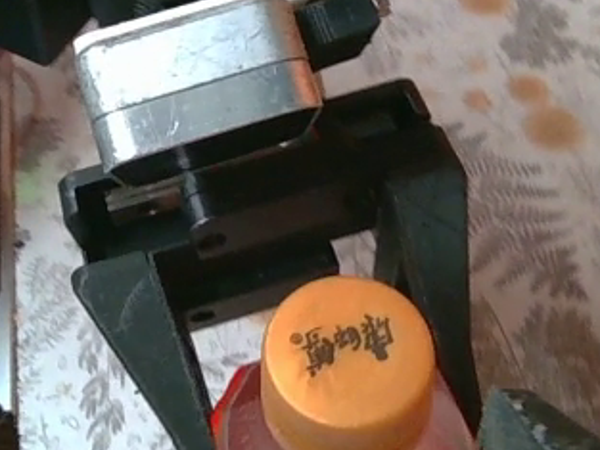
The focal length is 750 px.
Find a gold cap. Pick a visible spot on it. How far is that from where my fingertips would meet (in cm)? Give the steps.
Where the fingertips would meet: pixel (252, 431), depth ≈ 9.6 cm
Gold cap: pixel (346, 364), depth ≈ 12.4 cm
Ahead = object depth - fingertip depth = 12.4 - 9.6 = 2.8 cm
Right of the fingertips ≈ 1.6 cm
Down from the fingertips ≈ -0.2 cm
Straight-line distance = √(ahead² + right² + down²) = √(2.8² + 1.6² + (-0.2)²) = 3.2 cm
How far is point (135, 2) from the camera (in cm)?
21.7
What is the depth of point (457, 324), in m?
0.178
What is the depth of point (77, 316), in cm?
47.3
